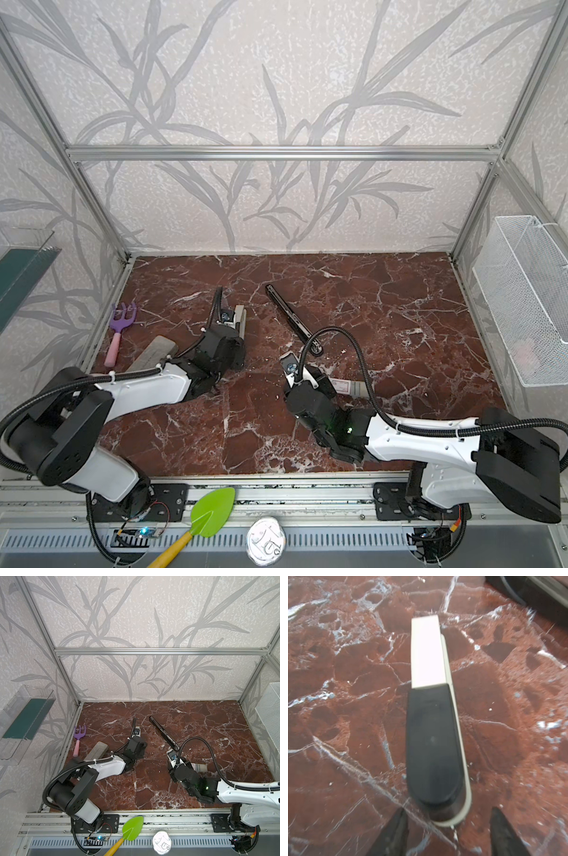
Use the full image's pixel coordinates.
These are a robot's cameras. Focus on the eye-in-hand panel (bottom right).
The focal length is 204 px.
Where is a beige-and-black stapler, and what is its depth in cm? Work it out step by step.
Position in the image: (431, 724)
Endpoints: (406, 727), (458, 718)
Apparent size = sqrt((458 - 406)^2 + (727 - 718)^2) = 53 px
Real size: about 2.8 cm
Distance = focal length * real size / apparent size = 204 * 2.8 / 53 = 10.8 cm
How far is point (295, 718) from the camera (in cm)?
18.1
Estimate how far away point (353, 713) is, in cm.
18.0
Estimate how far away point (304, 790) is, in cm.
15.8
